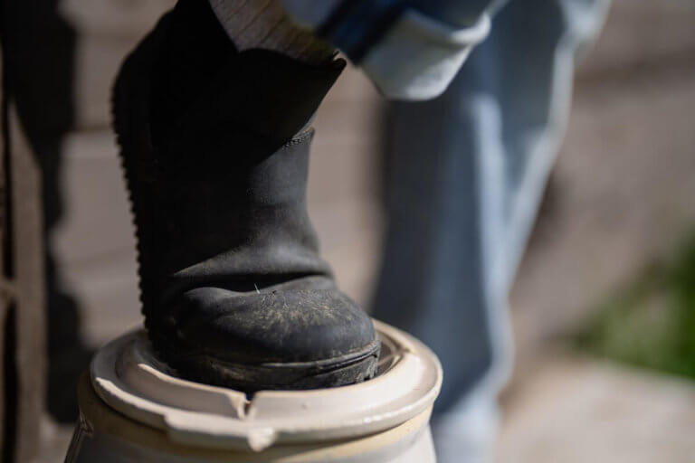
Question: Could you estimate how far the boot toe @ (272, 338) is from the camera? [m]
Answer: roughly 0.589 meters

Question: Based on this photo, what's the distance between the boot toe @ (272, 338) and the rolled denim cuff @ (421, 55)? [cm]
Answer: roughly 16.4 centimeters

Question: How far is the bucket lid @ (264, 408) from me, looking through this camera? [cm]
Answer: roughly 58.1 centimeters

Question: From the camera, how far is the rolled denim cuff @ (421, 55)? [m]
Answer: roughly 0.580 meters

